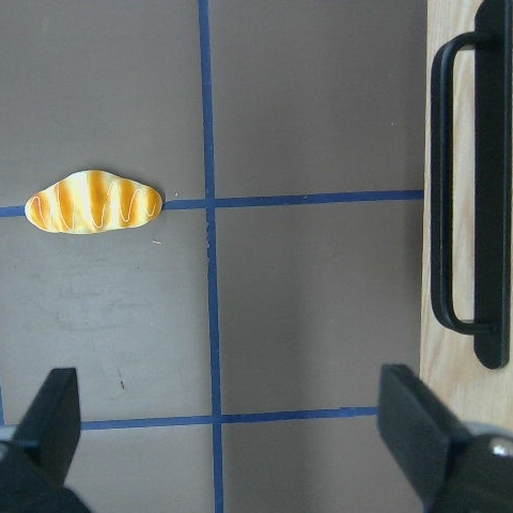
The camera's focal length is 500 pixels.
- what sideways move puts the gripper in line with the handle at (491, 40) in inches?
= right 6.2
- Up or down, and how much, to bring the fingers in line with the handle at (491, 40) in the wrist camera picture in inches?
= up 5.2
